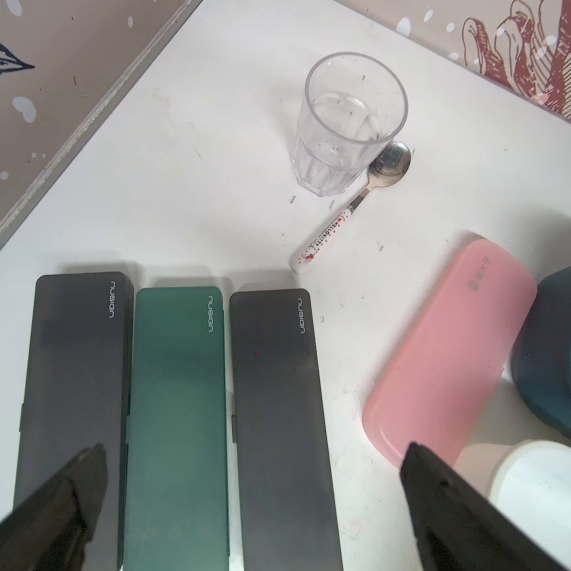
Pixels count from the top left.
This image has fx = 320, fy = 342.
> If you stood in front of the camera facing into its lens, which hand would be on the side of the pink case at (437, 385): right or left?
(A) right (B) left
(B) left
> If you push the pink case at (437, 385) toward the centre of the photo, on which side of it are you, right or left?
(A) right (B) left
(A) right
